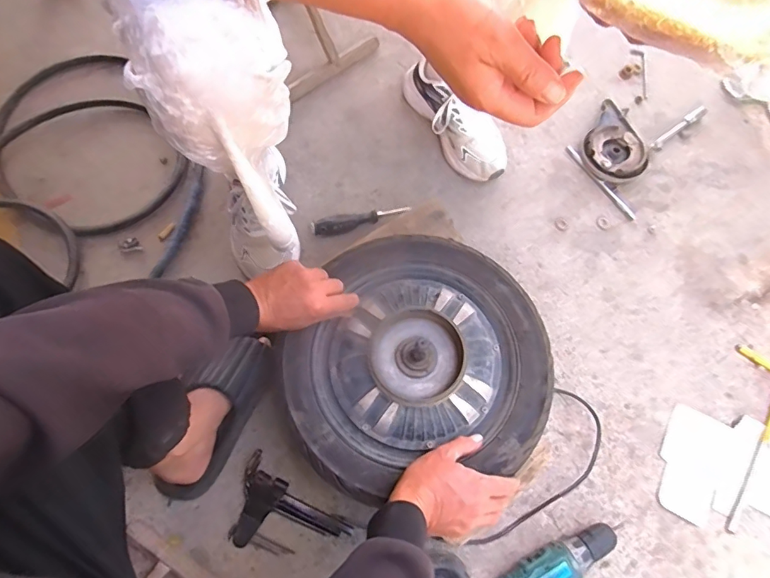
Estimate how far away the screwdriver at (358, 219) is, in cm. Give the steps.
Opposite edges: (312, 229), (409, 209)
Real size across the view ≈ 17.2 cm
Size in pixels = sqrt((409 - 312)^2 + (229 - 209)^2) = 99 px
Focal length ≈ 470 px
Distance = focal length * real size / size in pixels = 470 * 17.2 / 99 = 81.7 cm
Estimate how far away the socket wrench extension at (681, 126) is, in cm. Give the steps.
Opposite edges: (651, 149), (705, 107)
Real size across the view ≈ 13.5 cm
Size in pixels = sqrt((705 - 651)^2 + (149 - 107)^2) = 68 px
Distance = focal length * real size / size in pixels = 470 * 13.5 / 68 = 93.3 cm
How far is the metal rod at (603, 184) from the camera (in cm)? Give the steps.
Opposite edges: (567, 146), (636, 219)
Real size across the view ≈ 18.7 cm
Size in pixels = sqrt((636 - 567)^2 + (219 - 146)^2) = 100 px
Distance = focal length * real size / size in pixels = 470 * 18.7 / 100 = 87.9 cm
